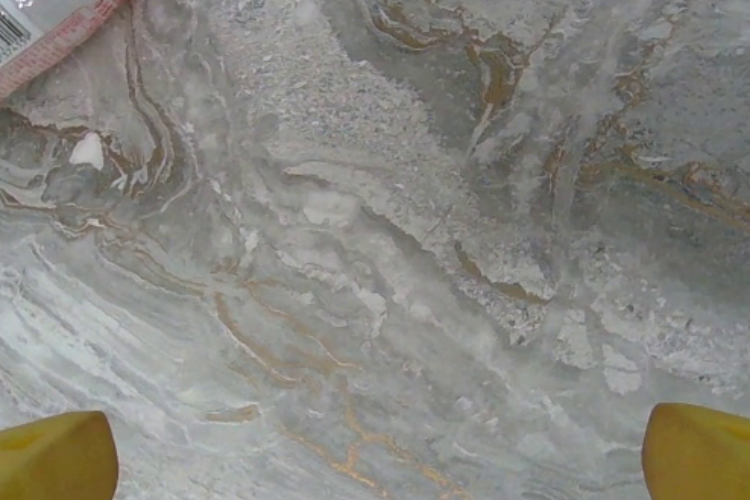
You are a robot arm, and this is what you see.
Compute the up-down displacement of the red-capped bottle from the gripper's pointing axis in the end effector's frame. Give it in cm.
up by 4.0
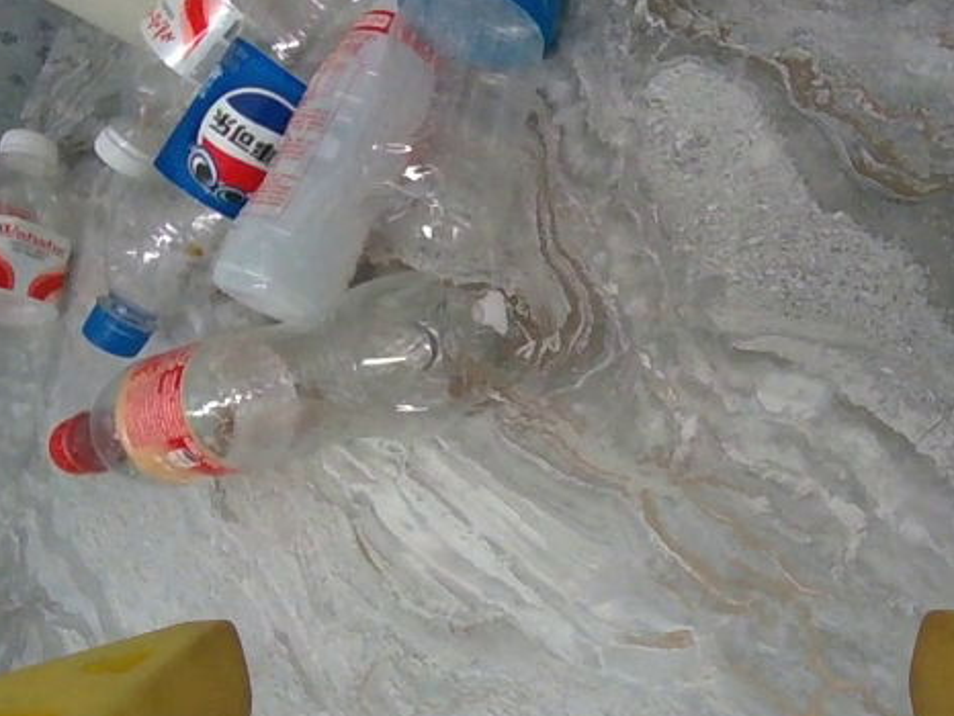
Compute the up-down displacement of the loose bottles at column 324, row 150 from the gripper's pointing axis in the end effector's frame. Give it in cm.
up by 0.6
